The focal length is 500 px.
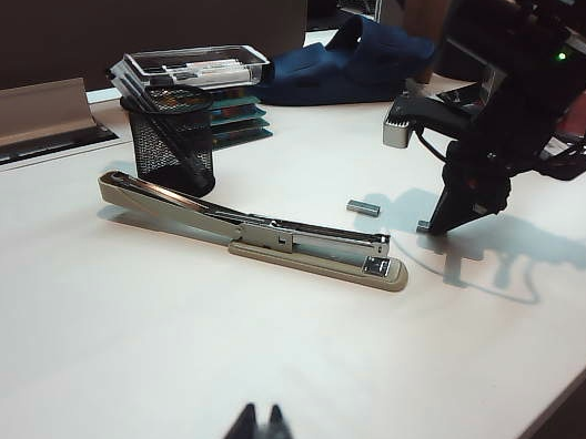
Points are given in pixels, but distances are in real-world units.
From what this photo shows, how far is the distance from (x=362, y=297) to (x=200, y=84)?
15.60 inches

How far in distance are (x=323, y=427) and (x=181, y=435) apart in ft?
0.28

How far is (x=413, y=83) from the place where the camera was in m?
0.87

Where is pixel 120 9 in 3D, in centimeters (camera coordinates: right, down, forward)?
(-23.9, -29.3, 71.5)

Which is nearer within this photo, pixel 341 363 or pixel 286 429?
pixel 286 429

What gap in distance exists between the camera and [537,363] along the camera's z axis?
35.9 centimetres

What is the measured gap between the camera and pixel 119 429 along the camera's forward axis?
1.012 feet

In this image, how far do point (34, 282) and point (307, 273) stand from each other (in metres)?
0.22

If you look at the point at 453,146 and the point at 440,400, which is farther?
the point at 453,146

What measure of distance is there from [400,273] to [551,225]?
0.658 feet

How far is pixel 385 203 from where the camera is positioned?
1.787ft

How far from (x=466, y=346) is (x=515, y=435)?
7.4 centimetres

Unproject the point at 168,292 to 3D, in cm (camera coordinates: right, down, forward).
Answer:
(-10.1, 5.9, 41.3)

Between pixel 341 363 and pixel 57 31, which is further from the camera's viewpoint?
pixel 57 31

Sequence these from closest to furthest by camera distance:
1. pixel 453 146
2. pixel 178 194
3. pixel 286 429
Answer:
pixel 286 429
pixel 453 146
pixel 178 194

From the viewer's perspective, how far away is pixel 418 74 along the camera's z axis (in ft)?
2.97

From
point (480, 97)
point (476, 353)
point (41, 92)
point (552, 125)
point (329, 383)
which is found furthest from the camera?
point (480, 97)

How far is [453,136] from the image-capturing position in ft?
1.40

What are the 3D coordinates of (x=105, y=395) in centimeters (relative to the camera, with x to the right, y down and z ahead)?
(-12.0, 11.3, 32.9)

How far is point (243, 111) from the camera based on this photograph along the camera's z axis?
67.5 centimetres

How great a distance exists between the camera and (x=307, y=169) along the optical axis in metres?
0.61

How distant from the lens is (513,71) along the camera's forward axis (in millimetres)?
376

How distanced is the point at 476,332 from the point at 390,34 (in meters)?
0.56
